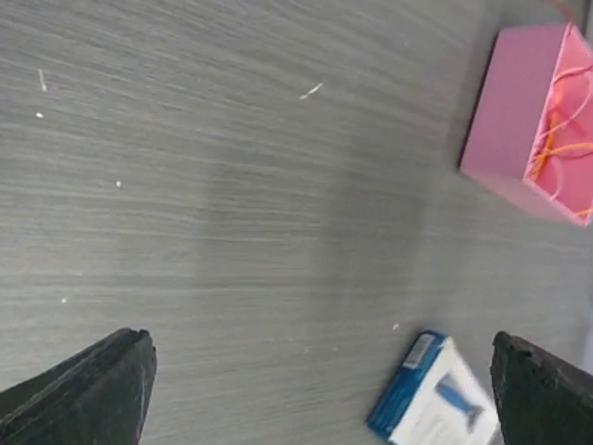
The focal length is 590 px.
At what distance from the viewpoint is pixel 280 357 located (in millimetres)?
453

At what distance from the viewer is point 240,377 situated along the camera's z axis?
1.411ft

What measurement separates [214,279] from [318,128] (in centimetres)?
13.6

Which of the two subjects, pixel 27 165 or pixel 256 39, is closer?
pixel 27 165

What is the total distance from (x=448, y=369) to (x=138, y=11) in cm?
41.7

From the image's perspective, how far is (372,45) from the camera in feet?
1.52

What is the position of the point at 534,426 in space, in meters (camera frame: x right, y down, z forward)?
(0.048, 0.041, 0.111)

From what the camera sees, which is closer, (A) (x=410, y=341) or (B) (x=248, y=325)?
(B) (x=248, y=325)

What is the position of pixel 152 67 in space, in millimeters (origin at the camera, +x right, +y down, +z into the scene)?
(-82, -88, 348)

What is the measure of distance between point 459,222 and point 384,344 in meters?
0.15

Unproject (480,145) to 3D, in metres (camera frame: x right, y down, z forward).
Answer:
(0.176, -0.073, 0.552)

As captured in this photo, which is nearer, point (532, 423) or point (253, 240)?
point (532, 423)

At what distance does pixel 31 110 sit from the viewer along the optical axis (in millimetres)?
309

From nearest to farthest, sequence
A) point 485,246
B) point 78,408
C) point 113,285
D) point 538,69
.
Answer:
point 78,408, point 113,285, point 538,69, point 485,246

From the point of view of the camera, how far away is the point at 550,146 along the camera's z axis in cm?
66.8

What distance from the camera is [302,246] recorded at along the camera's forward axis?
449 millimetres

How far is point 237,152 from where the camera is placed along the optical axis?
0.40 meters

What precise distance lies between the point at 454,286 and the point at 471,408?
0.14 meters

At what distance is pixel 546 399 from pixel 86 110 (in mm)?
289

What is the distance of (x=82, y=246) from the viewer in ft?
1.11

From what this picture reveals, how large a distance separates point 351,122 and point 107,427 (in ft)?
1.23

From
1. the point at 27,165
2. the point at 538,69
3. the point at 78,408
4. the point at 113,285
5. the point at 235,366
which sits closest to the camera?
the point at 78,408

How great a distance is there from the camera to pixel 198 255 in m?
0.39
